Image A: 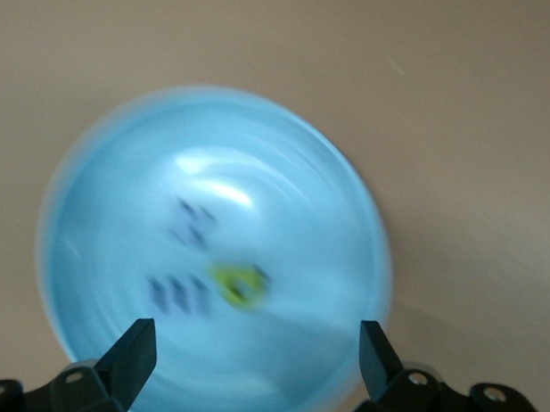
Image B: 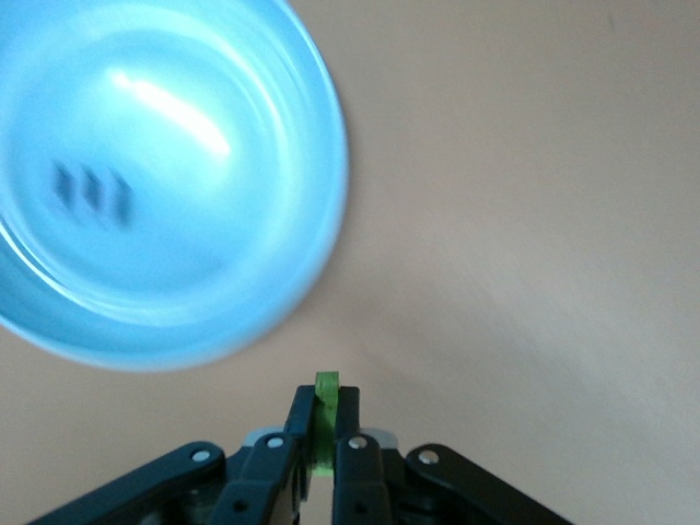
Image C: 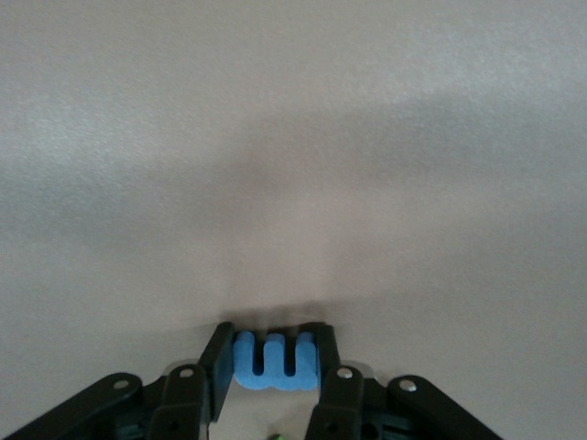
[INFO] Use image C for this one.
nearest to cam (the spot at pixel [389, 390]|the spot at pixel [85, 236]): spot at pixel [389, 390]
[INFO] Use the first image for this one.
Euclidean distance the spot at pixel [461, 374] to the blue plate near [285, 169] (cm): 16.2
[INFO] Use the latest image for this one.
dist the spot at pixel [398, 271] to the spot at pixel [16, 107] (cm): 16.0
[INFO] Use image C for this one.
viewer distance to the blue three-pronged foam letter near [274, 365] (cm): 14.3
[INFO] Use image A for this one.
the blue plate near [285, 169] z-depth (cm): 20.0
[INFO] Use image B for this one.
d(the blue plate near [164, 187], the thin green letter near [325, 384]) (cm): 13.1
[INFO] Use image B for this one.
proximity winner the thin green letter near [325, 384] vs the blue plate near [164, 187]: thin green letter
